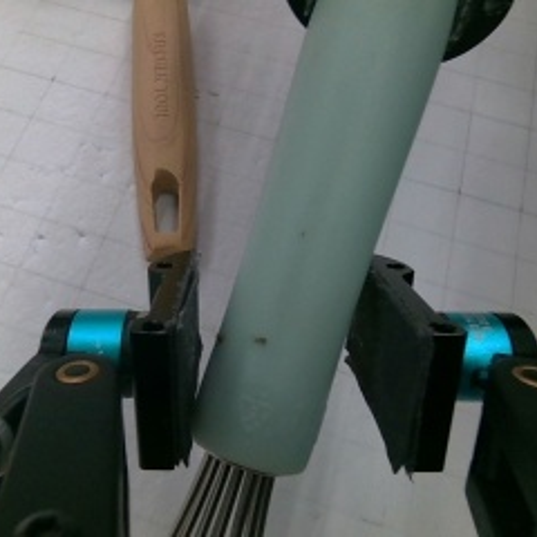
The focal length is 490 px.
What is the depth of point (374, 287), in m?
0.08
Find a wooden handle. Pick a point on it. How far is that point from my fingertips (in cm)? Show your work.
Where the fingertips would meet: at (273, 295), depth ≈ 11.2 cm
Wooden handle: at (164, 86), depth ≈ 17.4 cm
Forward = object depth − fingertip depth = 17.4 − 11.2 = 6.2 cm
Right of the fingertips ≈ -3.3 cm
Down from the fingertips ≈ -7.1 cm
Distance = √(forward² + right² + down²) = √(6.2² + (-3.3)² + (-7.1)²) = 10.0 cm
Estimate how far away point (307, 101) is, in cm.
7.6
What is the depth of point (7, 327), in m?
0.16
